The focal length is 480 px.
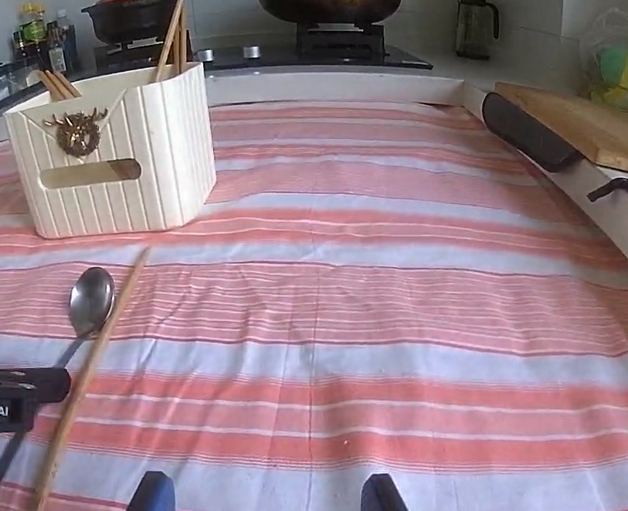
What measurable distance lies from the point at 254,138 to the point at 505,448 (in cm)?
49.3

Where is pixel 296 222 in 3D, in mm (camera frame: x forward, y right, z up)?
(383, -14, 27)

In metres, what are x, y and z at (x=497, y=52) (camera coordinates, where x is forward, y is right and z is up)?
(1.079, 0.471, 0.536)

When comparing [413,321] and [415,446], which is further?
[413,321]

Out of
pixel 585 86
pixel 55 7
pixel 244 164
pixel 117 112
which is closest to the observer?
pixel 117 112

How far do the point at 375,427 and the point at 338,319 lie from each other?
84 mm

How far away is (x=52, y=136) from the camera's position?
13.25 inches

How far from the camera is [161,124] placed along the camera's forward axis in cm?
34.1

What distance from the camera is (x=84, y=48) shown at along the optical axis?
119.6 cm

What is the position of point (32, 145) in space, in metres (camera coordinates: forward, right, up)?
(0.339, -0.227, 0.103)

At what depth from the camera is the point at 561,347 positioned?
10.10 inches

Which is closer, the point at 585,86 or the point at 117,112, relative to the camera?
the point at 117,112

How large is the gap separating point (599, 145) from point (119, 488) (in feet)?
1.513

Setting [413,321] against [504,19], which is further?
[504,19]

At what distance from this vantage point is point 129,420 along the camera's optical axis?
0.692 ft

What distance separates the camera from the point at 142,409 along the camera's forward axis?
0.711 ft

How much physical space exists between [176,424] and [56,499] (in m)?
0.069

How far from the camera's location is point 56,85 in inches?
16.25

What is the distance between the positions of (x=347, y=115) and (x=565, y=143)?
0.340 m

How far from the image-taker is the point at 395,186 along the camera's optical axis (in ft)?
1.460

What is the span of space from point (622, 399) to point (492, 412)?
86mm

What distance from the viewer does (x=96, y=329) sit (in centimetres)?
26.9

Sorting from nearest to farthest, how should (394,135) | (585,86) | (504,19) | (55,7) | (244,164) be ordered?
(244,164), (394,135), (585,86), (504,19), (55,7)
